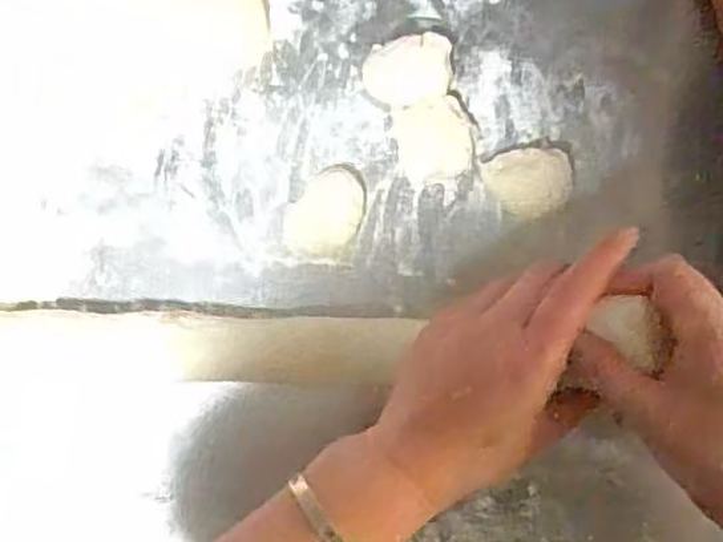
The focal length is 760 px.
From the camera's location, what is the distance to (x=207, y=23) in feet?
1.54

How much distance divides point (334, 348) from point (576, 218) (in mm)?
161

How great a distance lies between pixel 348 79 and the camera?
460 mm

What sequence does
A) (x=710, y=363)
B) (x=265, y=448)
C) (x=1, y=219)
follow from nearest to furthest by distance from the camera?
1. (x=710, y=363)
2. (x=265, y=448)
3. (x=1, y=219)

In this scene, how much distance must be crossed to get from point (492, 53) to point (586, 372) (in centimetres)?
21.5

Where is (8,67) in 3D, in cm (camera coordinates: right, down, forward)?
(-21.7, -12.6, 47.0)

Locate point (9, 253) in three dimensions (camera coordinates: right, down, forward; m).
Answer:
(-0.221, -0.011, 0.480)

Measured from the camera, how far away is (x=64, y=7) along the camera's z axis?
470 millimetres

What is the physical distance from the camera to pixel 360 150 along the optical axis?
1.505ft

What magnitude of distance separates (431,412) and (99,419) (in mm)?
233

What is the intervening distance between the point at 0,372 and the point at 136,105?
0.18 meters

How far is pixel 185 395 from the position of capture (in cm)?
44.7

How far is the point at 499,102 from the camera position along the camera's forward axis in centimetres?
45.8

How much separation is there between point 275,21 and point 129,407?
9.82 inches

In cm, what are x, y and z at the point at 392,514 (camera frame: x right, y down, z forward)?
(1.3, 10.5, 32.9)

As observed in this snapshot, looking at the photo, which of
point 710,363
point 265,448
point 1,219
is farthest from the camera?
point 1,219

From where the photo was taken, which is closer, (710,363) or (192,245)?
(710,363)

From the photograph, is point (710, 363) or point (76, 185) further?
point (76, 185)

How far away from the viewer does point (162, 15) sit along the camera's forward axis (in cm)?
47.3

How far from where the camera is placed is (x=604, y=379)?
33.0 cm

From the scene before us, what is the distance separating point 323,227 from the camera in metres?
0.45

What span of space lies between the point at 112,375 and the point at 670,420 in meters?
0.31
